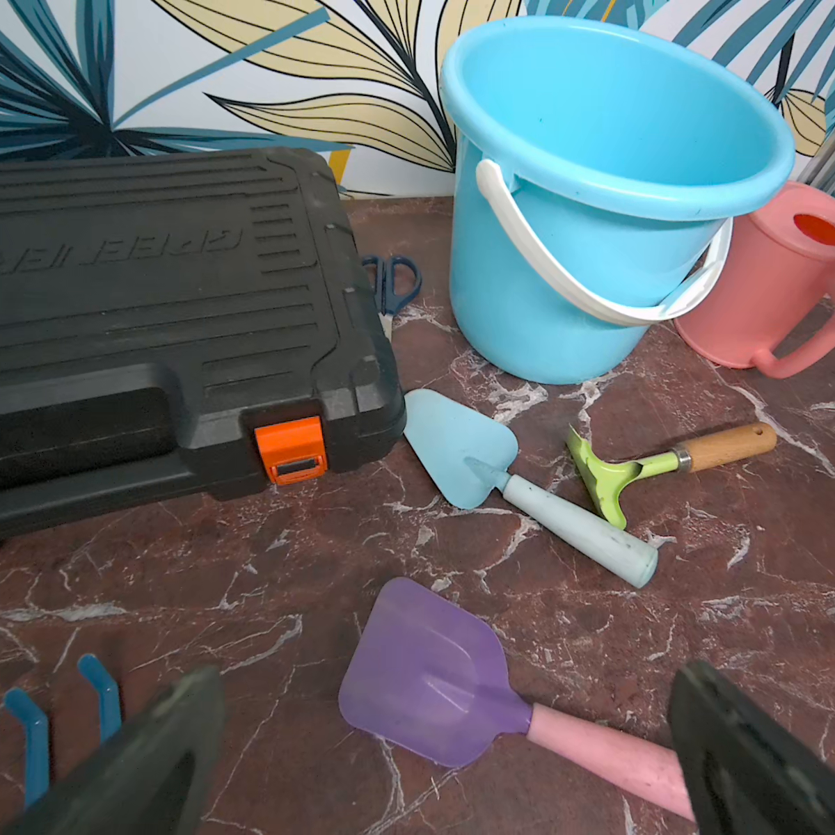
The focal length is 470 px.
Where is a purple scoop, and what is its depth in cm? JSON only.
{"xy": [426, 691], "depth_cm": 25.8}
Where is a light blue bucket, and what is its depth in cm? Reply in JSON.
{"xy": [621, 146], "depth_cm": 38.5}
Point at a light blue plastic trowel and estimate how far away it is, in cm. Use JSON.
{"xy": [463, 444], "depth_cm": 34.9}
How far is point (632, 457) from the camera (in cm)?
36.8
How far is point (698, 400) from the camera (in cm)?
41.0
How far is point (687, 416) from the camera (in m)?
0.398
